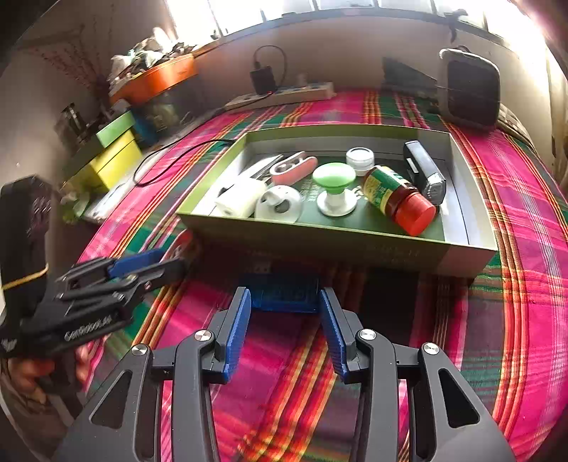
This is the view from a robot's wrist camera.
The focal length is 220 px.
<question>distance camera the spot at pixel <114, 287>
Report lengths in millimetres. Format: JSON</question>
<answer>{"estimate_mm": 106}</answer>
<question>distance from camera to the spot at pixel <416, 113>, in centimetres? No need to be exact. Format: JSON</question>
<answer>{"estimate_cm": 27}</answer>
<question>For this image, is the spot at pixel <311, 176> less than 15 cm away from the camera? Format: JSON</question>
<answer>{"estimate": false}</answer>
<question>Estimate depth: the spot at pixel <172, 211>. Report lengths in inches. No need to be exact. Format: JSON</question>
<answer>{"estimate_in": 10}</answer>
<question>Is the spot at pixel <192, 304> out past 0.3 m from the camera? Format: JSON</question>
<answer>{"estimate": false}</answer>
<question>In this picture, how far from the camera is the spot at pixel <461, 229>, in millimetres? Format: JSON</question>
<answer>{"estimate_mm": 131}</answer>
